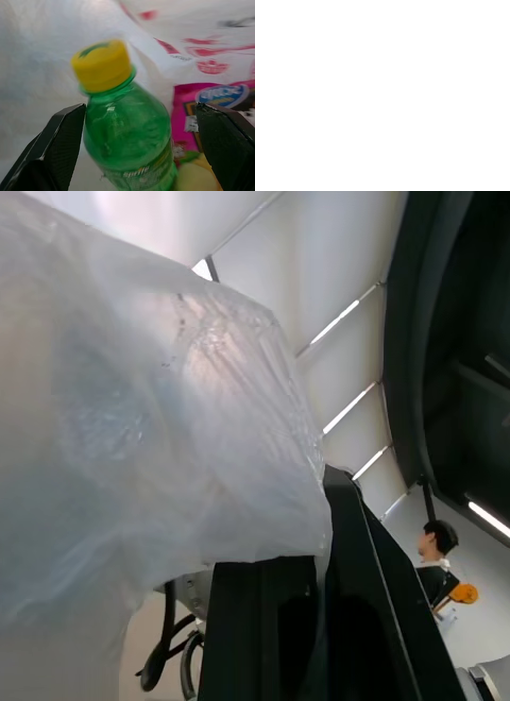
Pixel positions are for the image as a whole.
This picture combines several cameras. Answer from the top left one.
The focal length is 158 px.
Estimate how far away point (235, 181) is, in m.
0.07
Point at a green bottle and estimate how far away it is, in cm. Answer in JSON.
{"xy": [127, 131], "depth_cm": 9.0}
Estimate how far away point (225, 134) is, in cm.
6.9
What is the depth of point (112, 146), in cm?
9.2
